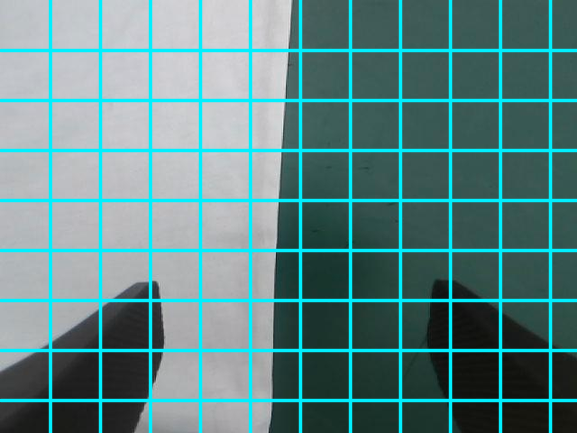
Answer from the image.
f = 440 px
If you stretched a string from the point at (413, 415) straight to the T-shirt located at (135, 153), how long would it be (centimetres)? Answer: 20.1
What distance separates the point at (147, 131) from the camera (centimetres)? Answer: 24.0
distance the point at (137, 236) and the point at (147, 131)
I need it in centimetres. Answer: 5.7
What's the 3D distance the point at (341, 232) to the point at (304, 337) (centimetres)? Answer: 5.9
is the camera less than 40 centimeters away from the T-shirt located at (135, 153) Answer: Yes.
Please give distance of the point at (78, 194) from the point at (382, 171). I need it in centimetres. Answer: 16.3
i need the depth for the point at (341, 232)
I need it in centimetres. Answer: 23.8
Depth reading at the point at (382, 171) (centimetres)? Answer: 23.9
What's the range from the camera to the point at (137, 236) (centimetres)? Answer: 23.9
